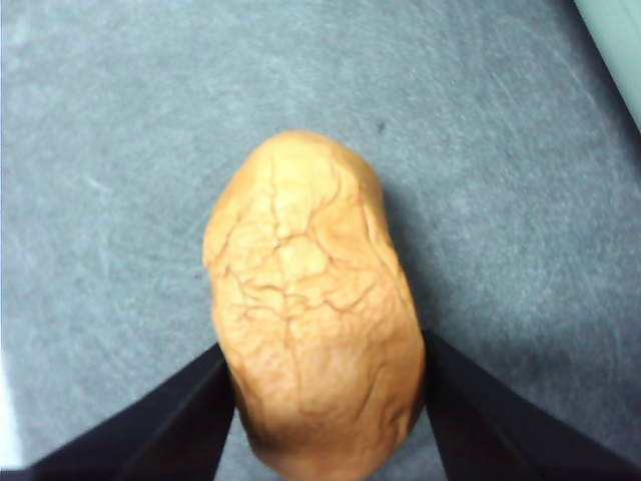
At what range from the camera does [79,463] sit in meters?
0.068

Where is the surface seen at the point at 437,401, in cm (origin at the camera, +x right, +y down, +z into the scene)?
(2.5, 3.8, 10.5)

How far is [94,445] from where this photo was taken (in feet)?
0.236

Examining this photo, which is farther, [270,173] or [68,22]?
[68,22]

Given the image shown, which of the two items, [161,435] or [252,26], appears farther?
[252,26]

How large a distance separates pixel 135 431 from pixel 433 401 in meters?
0.065

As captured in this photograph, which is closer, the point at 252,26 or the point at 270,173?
the point at 270,173

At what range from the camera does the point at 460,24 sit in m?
0.163

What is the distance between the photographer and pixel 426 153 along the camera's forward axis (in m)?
0.154

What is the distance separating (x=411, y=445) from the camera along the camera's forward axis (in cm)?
13.4

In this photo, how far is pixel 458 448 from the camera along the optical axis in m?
0.094

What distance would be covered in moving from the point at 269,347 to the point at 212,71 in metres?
0.112

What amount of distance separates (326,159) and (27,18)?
0.476 ft

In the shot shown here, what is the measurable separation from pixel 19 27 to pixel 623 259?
0.749ft

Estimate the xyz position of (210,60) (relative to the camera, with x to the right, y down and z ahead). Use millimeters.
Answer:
(-42, -64, 164)

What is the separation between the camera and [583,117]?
154 millimetres

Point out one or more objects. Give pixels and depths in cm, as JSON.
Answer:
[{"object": "dark grey table", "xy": [121, 130], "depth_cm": 15.9}]

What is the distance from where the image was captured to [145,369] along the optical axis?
0.142m
